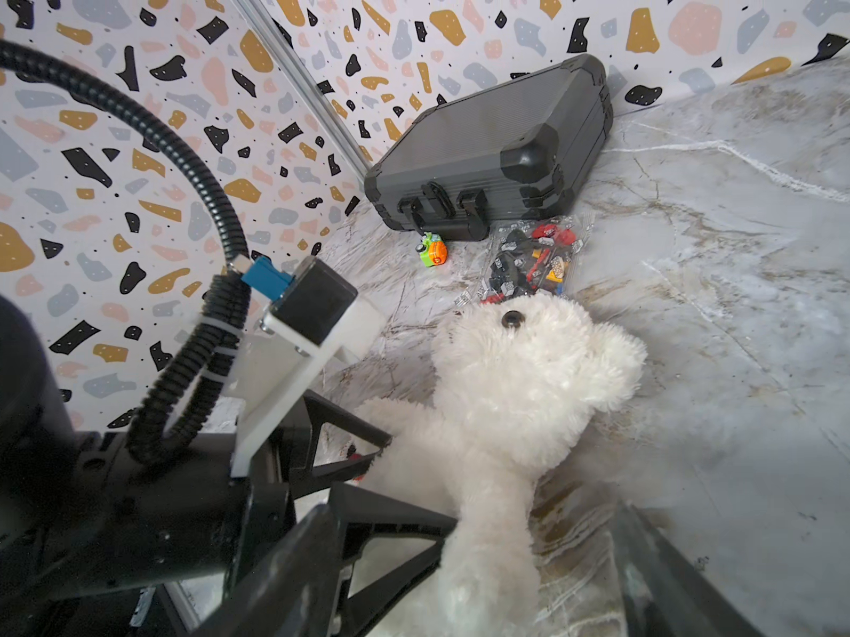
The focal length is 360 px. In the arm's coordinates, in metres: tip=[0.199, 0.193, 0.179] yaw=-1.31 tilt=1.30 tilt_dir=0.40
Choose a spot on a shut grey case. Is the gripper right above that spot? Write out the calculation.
Shut grey case: at (489, 150)
Going straight down, the gripper lands at: (610, 619)
Error right in the picture ≈ -0.004 m
Error up in the picture ≈ 0.389 m
Picture right, in the arm's axes = (cos(yaw), sin(yaw)) = (cos(-1.31), sin(-1.31)) = (0.258, -0.966)
Picture up, in the arm's axes = (-sin(yaw), cos(yaw)) = (0.966, 0.258)
Move = error right * picture right + error up * picture up = -0.004 * (0.258, -0.966) + 0.389 * (0.966, 0.258) = (0.375, 0.104) m
Goal = tip + move = (0.199, 0.193) + (0.375, 0.104) = (0.574, 0.297) m
Distance to move = sqrt(0.375^2 + 0.104^2) = 0.389 m
Lined up (within 0.02 m)? 0.389 >= 0.02, so no
